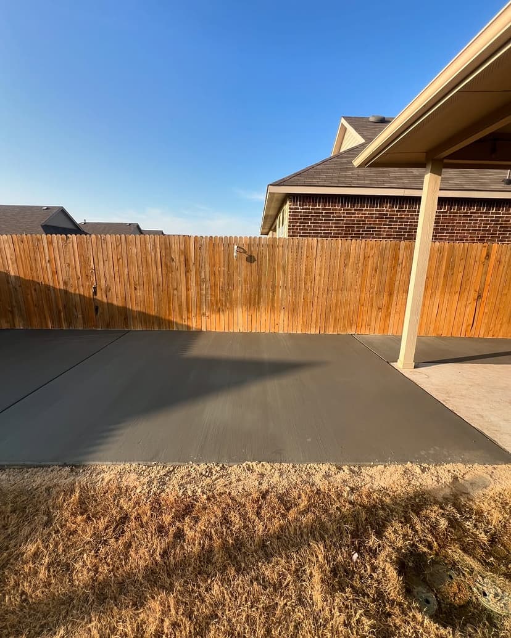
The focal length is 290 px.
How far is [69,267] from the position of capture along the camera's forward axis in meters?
5.82

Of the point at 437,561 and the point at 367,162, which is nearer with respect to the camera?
the point at 437,561

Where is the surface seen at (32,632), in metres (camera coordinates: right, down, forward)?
(-0.94, 1.32, 1.21)

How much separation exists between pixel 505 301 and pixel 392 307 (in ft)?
7.03

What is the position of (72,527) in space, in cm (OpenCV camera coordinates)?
(-106, 121, 166)

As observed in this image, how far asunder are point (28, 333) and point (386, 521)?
6.90m

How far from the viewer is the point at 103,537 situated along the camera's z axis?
161 centimetres

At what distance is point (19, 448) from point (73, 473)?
666mm

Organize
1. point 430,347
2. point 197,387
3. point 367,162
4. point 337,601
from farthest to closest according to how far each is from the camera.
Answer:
point 430,347, point 367,162, point 197,387, point 337,601

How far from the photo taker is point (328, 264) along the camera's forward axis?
5582 mm

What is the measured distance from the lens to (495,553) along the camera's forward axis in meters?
1.57

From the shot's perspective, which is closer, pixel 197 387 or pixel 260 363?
pixel 197 387

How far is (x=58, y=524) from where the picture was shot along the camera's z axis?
1.69m

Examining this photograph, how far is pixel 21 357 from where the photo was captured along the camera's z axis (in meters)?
4.44

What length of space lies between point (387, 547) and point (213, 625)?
38.1 inches

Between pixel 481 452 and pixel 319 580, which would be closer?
pixel 319 580

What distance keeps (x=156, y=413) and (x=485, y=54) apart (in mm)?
3964

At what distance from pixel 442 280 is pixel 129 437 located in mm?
5865

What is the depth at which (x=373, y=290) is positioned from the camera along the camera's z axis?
18.6ft

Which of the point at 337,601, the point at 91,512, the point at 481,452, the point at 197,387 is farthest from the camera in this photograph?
the point at 197,387

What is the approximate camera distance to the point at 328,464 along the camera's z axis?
2230 millimetres

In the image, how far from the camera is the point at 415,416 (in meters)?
2.95

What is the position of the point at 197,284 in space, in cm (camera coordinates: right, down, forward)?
(-118, -70, 579)
